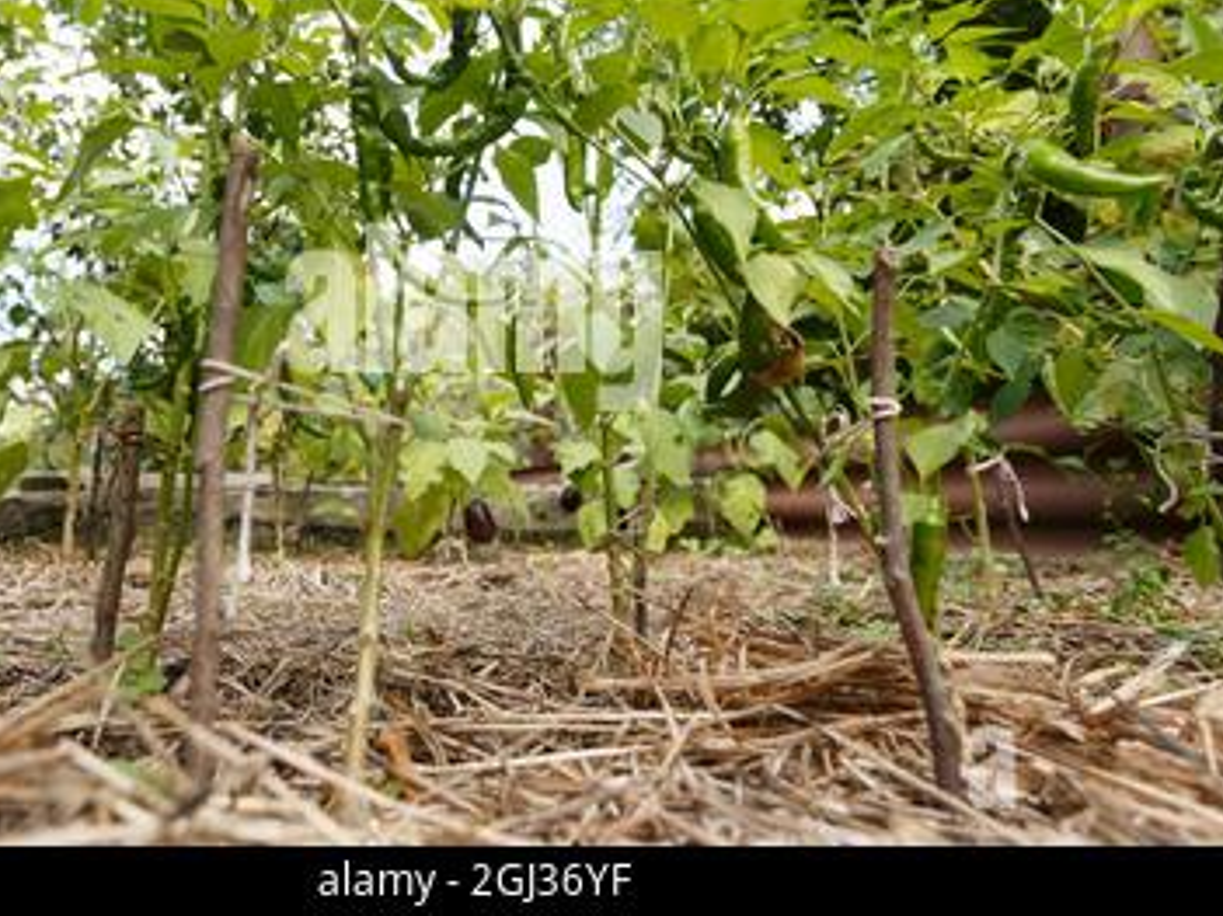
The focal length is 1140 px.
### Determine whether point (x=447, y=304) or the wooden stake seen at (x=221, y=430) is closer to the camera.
The wooden stake seen at (x=221, y=430) sits closer.

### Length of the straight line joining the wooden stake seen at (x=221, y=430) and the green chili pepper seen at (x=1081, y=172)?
Close to 61.0 centimetres.

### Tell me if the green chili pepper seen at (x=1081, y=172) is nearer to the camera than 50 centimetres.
Nope

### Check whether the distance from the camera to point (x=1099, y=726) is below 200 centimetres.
Yep

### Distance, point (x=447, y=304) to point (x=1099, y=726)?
Somewhere around 56.2 centimetres.

